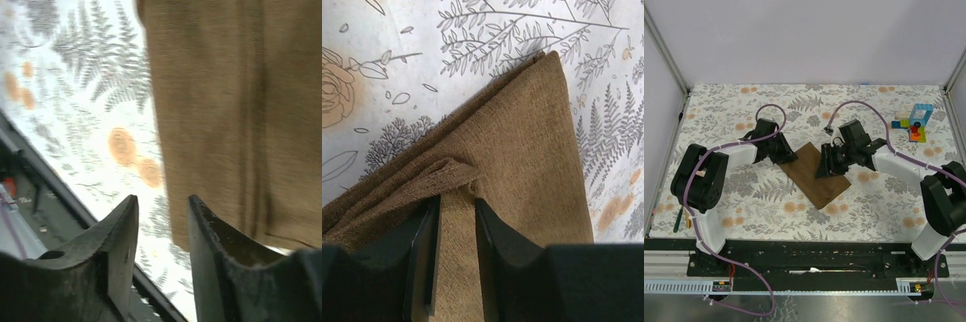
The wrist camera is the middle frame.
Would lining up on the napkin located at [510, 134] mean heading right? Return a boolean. true
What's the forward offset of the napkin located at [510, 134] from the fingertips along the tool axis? 1.4 inches
